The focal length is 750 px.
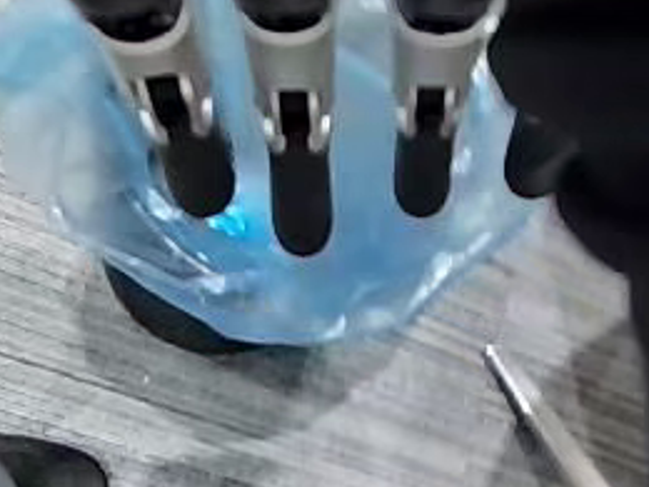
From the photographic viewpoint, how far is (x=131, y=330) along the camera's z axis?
1.890 feet

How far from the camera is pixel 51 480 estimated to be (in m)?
0.51

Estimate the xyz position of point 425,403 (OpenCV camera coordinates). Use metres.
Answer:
(0.089, 0.140, 0.640)

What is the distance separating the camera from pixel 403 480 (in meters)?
0.61

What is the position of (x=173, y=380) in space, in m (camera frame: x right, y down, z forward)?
(-0.116, 0.106, 0.575)

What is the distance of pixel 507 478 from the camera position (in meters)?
0.65

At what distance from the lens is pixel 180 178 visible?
17.2 centimetres

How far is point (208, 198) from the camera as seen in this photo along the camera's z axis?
178mm

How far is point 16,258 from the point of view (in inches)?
22.19

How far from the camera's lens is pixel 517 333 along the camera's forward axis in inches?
27.23

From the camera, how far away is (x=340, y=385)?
619 millimetres

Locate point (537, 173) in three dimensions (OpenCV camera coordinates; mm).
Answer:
(46, -14, 163)
